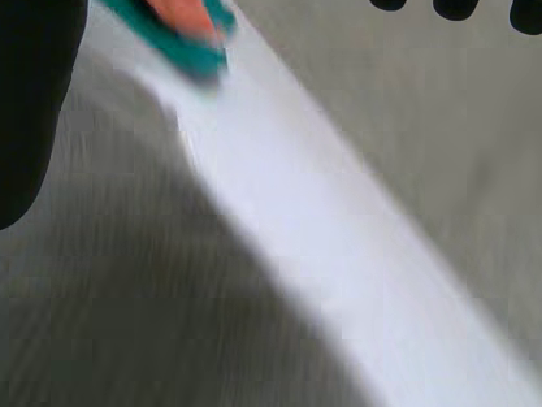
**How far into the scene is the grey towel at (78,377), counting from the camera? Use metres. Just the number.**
0.191

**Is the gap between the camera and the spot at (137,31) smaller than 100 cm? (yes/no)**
yes

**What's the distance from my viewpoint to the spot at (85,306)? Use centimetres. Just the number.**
21.5

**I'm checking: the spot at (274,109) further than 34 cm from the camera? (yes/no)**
yes

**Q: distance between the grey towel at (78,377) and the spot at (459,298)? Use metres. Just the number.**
0.487

